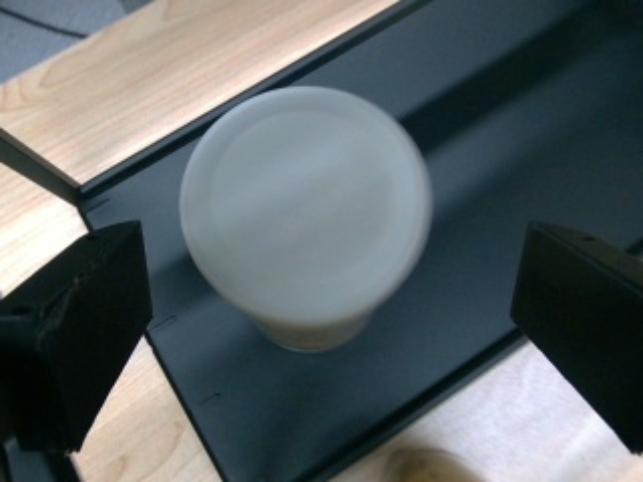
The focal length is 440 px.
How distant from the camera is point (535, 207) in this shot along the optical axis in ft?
0.915

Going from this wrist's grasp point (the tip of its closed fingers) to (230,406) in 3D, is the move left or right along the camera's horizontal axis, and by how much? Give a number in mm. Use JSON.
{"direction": "left", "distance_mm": 56}

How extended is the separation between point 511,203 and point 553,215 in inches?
1.05

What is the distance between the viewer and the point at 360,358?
0.255m

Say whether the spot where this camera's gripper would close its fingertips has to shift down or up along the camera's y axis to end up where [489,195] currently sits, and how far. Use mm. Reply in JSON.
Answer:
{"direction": "up", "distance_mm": 30}

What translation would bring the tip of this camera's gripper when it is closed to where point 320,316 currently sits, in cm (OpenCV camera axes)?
(-0.4, 1.9, 1.1)

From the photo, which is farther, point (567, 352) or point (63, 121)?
point (63, 121)

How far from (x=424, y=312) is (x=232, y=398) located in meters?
0.124

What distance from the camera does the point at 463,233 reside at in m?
0.274

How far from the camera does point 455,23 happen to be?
0.315 meters

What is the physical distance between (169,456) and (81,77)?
0.263 m

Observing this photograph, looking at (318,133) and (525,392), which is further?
(525,392)

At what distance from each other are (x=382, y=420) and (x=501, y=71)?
24.1cm

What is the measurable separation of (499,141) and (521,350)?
0.431ft

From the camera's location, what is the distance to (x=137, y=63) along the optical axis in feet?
1.002

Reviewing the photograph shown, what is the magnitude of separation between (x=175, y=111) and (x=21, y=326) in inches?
10.36

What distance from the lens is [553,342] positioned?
0.301 feet

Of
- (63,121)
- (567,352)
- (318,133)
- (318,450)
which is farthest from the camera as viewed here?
(63,121)

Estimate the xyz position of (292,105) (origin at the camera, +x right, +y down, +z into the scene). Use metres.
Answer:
(-0.010, -0.044, 0.141)

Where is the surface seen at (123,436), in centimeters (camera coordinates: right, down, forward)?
(-11.3, 11.2, 24.2)

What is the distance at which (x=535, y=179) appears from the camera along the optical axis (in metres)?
0.282

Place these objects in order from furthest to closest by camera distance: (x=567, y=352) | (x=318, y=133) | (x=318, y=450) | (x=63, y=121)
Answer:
1. (x=63, y=121)
2. (x=318, y=450)
3. (x=318, y=133)
4. (x=567, y=352)

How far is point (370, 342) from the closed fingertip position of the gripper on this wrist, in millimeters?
159

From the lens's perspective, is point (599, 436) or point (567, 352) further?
point (599, 436)

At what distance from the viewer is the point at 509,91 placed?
0.981 ft

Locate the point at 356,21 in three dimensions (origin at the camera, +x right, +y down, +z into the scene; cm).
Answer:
(2.5, -16.1, 31.9)

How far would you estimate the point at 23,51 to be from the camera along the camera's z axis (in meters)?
1.199
